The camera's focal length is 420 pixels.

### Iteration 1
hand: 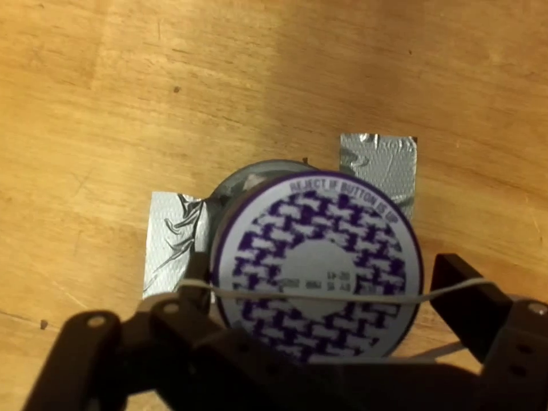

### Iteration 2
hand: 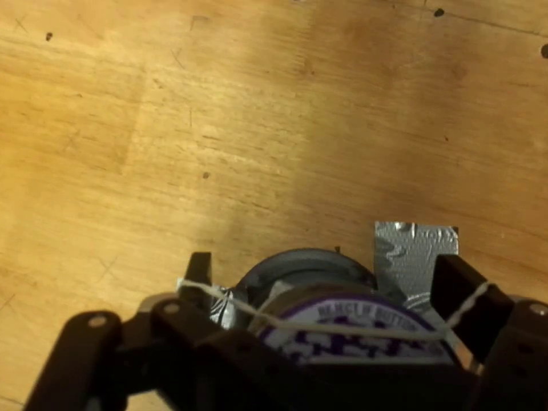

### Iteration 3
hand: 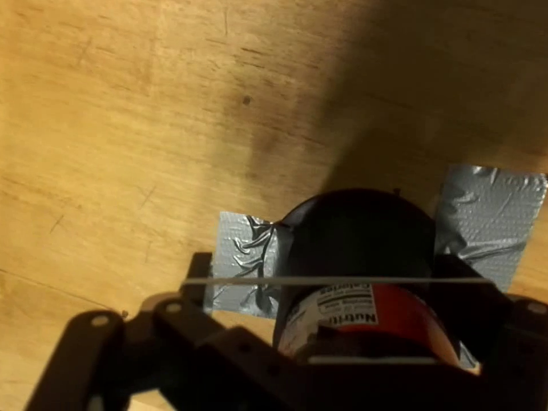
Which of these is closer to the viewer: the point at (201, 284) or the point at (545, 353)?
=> The point at (545, 353).
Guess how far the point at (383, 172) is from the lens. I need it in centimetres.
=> 22.5 centimetres.
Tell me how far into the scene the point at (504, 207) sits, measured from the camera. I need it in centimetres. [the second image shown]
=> 25.8 centimetres.
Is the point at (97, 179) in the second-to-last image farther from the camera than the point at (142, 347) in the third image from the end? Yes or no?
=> Yes.
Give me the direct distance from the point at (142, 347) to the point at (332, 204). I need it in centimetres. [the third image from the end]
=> 7.0 centimetres.
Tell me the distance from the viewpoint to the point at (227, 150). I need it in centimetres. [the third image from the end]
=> 26.3 centimetres.
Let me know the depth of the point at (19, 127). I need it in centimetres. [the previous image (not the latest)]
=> 26.3 centimetres.
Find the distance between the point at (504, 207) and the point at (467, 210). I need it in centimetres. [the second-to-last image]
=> 2.1 centimetres.
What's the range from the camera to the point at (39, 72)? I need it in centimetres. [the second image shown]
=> 26.8 centimetres.
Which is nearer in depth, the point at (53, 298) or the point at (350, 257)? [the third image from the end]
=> The point at (350, 257).
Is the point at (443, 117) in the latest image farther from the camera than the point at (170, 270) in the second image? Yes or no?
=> No.
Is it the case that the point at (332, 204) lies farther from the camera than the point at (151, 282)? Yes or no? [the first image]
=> No.
